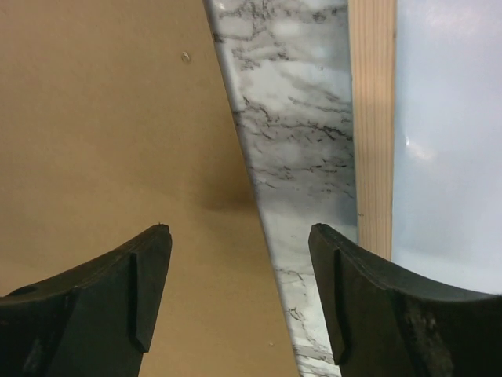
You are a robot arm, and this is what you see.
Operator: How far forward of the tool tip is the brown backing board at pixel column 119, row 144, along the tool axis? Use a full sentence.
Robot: Along the tool axis, the brown backing board at pixel column 119, row 144 sits beyond the tool tip by 0.046 m.
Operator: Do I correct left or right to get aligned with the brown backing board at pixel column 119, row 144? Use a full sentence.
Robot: Relative to the end effector, the brown backing board at pixel column 119, row 144 falls on the left.
